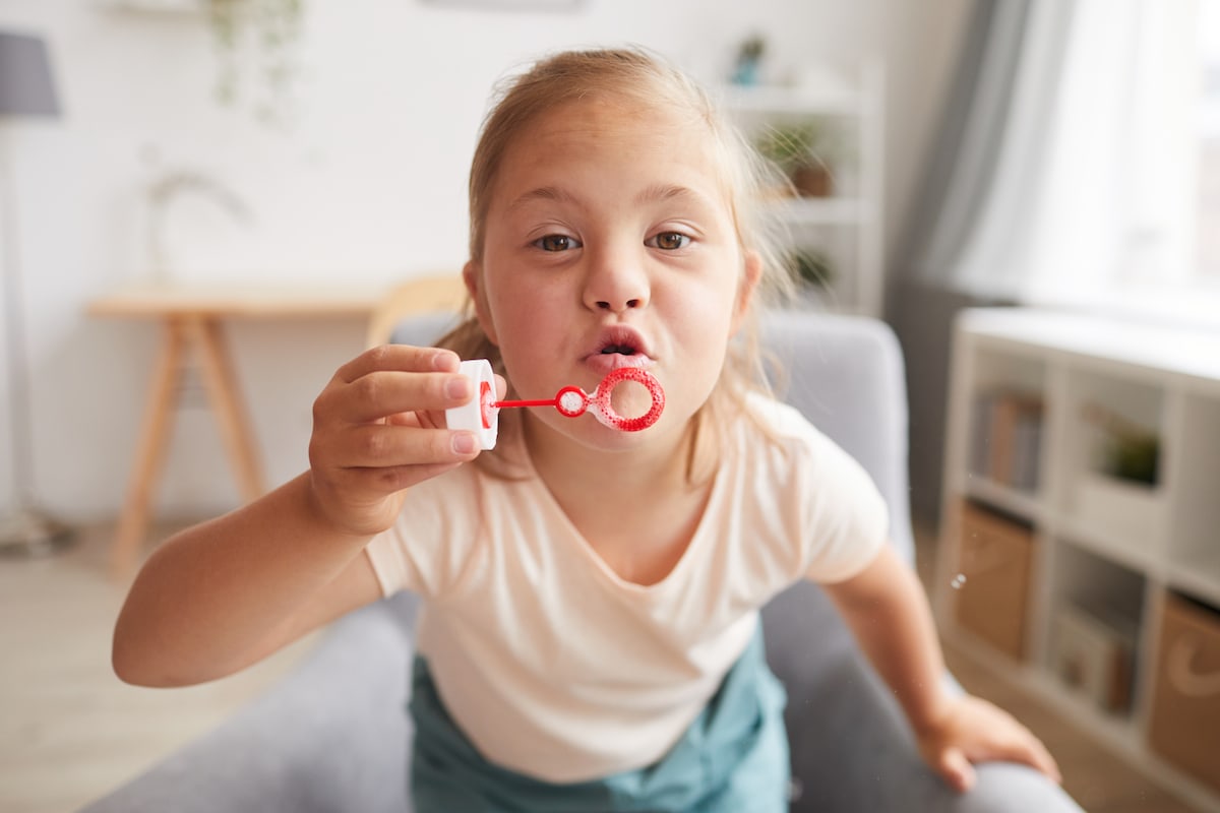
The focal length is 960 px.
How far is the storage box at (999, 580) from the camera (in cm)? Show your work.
Edges: (999, 510), (986, 642)
Real size ≈ 22.2 cm
Size in pixels = sqrt((999 - 986)^2 + (642 - 510)^2) = 133 px
Distance from the camera = focal length * real size / size in pixels = 960 * 22.2 / 133 = 160.2 cm
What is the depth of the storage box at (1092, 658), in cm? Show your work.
Edges: (1062, 605), (1126, 712)
Real size ≈ 19.5 cm
Size in pixels = sqrt((1126 - 1062)^2 + (712 - 605)^2) = 125 px
Distance from the camera = focal length * real size / size in pixels = 960 * 19.5 / 125 = 149.8 cm
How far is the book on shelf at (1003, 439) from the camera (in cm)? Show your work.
Edges: (1008, 387), (1009, 486)
Real size ≈ 17.9 cm
Size in pixels = sqrt((1009 - 1008)^2 + (486 - 387)^2) = 99 px
Distance from the camera = focal length * real size / size in pixels = 960 * 17.9 / 99 = 173.6 cm
